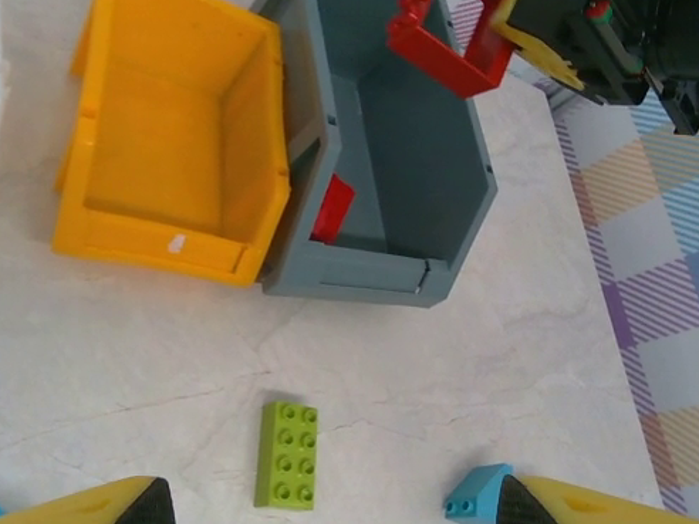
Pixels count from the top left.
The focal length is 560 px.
- An arm moving in from the image's left side grabs the first object it reaches horizontally. Which is it, the green brick at (287, 456) or the blue brick at (470, 506)?
= the green brick
- If I add a logo on one half, which half keeps it off the blue brick at (470, 506), left or right?
= left
